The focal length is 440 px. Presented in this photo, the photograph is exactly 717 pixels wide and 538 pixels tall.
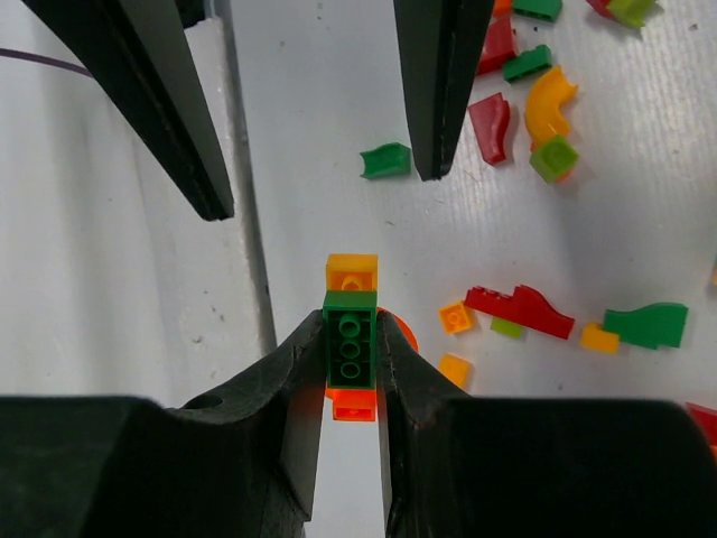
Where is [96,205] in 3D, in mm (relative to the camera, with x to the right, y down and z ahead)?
(-290, -65, 468)

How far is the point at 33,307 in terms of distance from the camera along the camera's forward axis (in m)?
0.538

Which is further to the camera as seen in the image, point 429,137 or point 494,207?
point 494,207

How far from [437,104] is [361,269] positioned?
0.210ft

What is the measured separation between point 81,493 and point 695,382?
25.0cm

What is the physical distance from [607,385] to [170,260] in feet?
1.180

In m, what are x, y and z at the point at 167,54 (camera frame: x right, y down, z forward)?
(-0.036, -0.038, 0.078)

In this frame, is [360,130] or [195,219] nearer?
[360,130]

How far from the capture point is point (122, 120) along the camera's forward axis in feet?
1.448

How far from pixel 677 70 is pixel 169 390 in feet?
1.464

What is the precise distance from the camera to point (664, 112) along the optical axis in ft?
0.680

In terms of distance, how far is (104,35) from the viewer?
0.063 m

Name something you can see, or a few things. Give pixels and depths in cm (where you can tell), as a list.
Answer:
- flat orange disc (408,332)
- green brick (351,336): 11.7 cm

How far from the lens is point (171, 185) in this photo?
15.22 inches

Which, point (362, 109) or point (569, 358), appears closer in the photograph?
point (569, 358)

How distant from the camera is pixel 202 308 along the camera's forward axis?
14.40 inches

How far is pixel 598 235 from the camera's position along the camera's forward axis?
22.3 centimetres

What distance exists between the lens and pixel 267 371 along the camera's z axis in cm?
9.2
